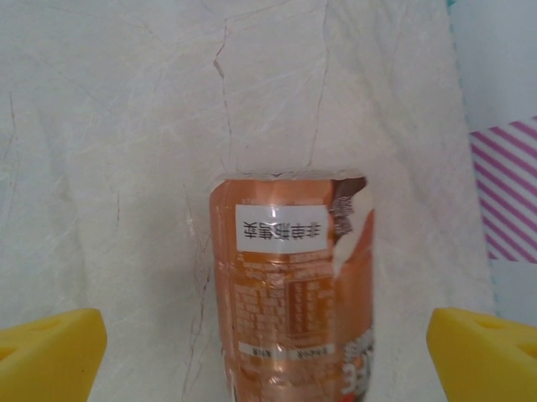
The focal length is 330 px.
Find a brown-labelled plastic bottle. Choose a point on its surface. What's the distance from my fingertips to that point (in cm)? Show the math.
Where the fingertips would meet: at (266, 326), depth ~ 9.3 cm
Brown-labelled plastic bottle: at (289, 294), depth ~ 9.7 cm
Forward = object depth - fingertip depth = 9.7 - 9.3 = 0.4 cm
Right of the fingertips ~ 0.7 cm
Down from the fingertips ~ -0.8 cm
Straight-line distance = sqrt(forward**2 + right**2 + down**2) = sqrt(0.4**2 + 0.7**2 + (-0.8)**2) = 1.1 cm
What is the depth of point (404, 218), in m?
0.186
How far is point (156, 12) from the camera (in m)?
0.144
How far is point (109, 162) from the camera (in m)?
0.135
